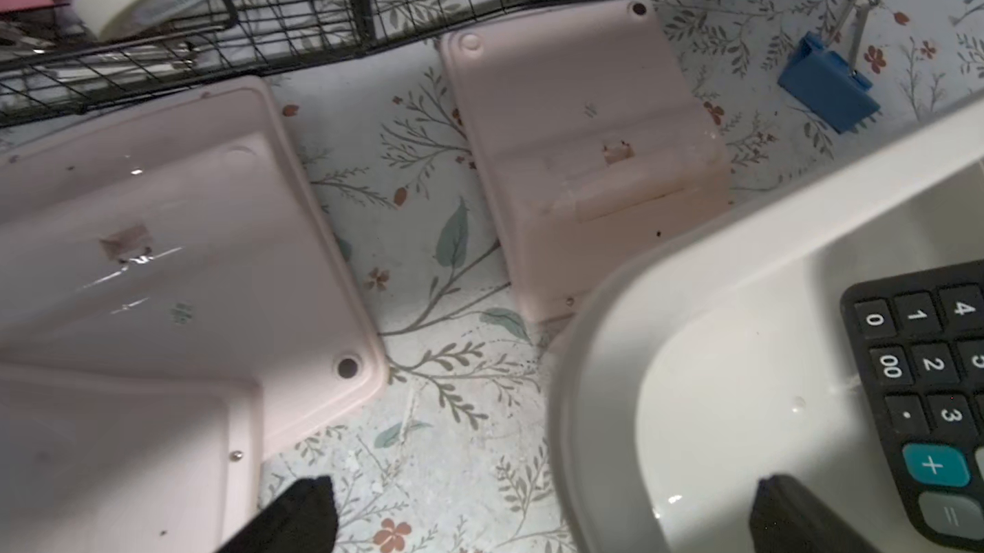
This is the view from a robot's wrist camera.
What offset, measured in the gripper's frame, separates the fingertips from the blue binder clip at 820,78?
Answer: right: 16.0 cm; up: 4.5 cm; forward: 20.8 cm
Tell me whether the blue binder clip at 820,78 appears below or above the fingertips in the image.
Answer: above
